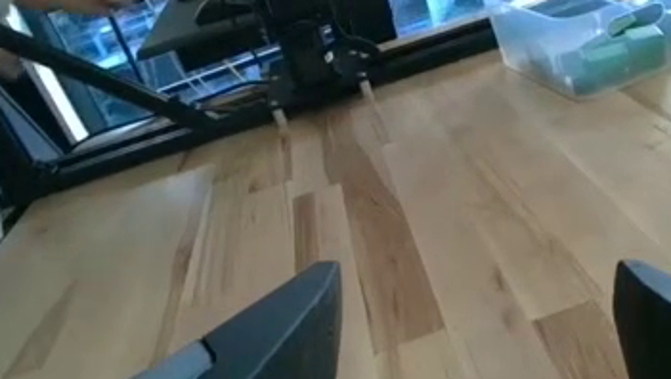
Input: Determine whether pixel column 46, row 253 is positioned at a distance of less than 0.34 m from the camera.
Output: no
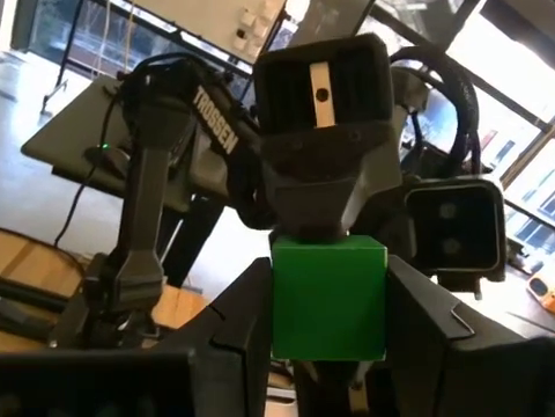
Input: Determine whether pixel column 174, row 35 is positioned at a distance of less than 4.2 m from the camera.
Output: yes
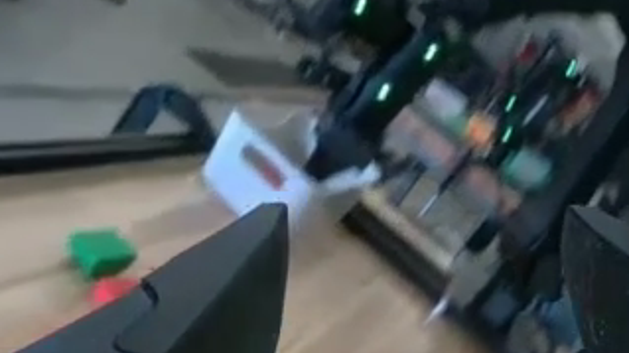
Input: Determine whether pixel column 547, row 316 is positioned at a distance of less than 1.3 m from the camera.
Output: yes
